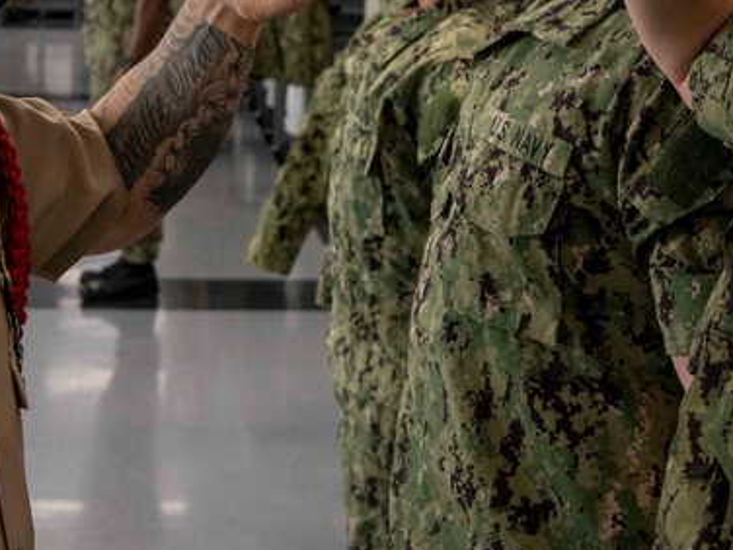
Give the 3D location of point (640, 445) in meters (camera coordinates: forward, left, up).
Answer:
(2.04, -0.34, -0.21)

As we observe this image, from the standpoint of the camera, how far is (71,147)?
5.75 ft

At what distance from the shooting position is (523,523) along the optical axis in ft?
6.82

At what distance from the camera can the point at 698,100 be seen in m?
1.80

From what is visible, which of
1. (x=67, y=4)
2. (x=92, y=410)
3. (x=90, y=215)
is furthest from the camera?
(x=67, y=4)

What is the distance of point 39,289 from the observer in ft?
22.5

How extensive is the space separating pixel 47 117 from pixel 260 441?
3248 mm

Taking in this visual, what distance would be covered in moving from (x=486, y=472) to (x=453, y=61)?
869mm

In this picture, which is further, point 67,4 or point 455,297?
point 67,4

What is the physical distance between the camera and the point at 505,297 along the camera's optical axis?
2.06 meters

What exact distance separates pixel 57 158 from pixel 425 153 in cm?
102

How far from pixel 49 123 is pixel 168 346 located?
4198mm

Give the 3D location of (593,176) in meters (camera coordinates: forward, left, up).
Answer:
(1.93, -0.27, 0.12)

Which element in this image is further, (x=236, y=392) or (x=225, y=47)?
(x=236, y=392)

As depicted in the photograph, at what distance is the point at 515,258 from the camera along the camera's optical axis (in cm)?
203

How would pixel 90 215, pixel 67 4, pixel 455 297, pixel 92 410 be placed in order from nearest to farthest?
pixel 90 215 < pixel 455 297 < pixel 92 410 < pixel 67 4

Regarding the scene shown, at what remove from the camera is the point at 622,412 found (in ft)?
6.69

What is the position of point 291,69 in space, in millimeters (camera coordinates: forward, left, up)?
(9596, 436, 1198)

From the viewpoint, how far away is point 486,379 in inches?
82.6

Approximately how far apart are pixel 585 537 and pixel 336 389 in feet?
3.42

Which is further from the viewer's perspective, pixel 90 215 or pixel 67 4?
pixel 67 4

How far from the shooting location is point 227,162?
10509 millimetres

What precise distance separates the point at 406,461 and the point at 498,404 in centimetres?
24
